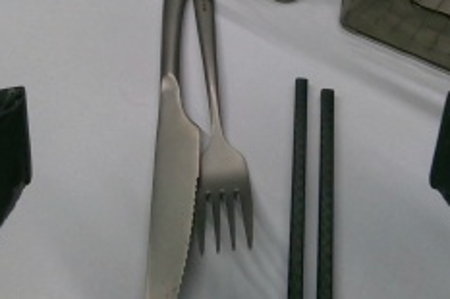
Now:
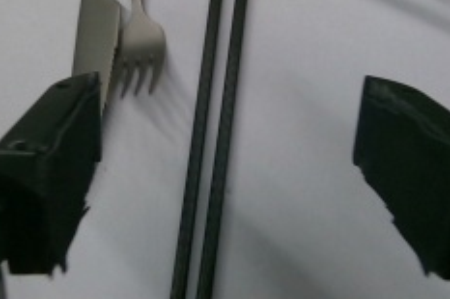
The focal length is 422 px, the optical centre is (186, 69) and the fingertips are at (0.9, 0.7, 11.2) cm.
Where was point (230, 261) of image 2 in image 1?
out of view
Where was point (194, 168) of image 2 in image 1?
out of view
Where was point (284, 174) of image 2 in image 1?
out of view
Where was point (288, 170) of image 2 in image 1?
out of view
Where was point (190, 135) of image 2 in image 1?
[285, 291]
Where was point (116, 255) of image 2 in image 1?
out of view
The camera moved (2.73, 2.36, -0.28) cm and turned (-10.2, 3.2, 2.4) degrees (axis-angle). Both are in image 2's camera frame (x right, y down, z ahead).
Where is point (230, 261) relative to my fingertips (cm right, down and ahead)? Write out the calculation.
Match in image 1: out of view, so can't triangulate
Estimated depth ≈ 13.6 cm
Right of the camera = (x − centre x) × depth / focal length = (230 − 186) × 13.6 / 422 = 1.4 cm
Down from the camera = (y − centre y) × depth / focal length = (261 − 69) × 13.6 / 422 = 6.2 cm
From the fingertips = (right, down, depth) − fingertips = (1.4, 6.2, 13.6) − (0.9, 0.7, 11.2) = (0.5, 5.5, 2.4) cm
Is that point where the fingertips would close? no
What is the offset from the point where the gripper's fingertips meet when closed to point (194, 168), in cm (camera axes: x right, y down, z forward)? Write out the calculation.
Match in image 1: out of view, so can't triangulate
Estimated depth ≈ 15.4 cm
Right of the camera = (x − centre x) × depth / focal length = (194 − 186) × 15.4 / 422 = 0.3 cm
Down from the camera = (y − centre y) × depth / focal length = (168 − 69) × 15.4 / 422 = 3.6 cm
From the fingertips = (right, down, depth) − fingertips = (0.3, 3.6, 15.4) − (0.9, 0.7, 11.2) = (-0.6, 2.9, 4.2) cm
Is that point where the fingertips would close? no
